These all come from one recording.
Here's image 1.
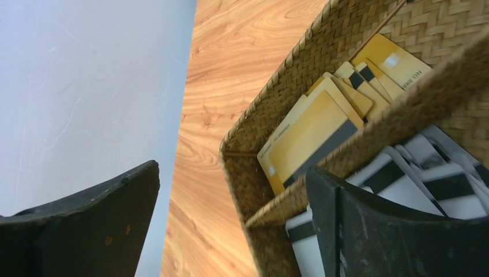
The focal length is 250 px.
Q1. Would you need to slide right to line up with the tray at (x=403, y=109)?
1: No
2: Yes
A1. 2

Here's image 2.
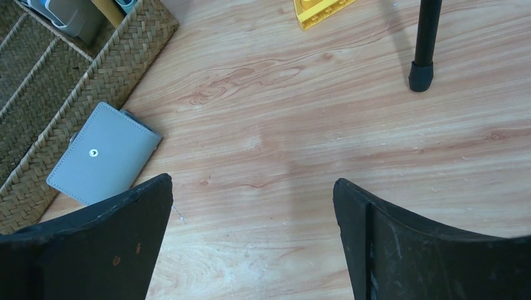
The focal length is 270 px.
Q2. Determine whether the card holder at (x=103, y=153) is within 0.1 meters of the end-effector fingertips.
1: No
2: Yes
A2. 1

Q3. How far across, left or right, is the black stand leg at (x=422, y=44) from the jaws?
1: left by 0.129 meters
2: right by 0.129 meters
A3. 2

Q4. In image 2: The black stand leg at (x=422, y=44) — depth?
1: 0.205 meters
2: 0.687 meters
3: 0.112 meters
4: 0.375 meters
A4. 1

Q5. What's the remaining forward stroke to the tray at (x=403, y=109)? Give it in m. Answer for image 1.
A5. 0.012 meters

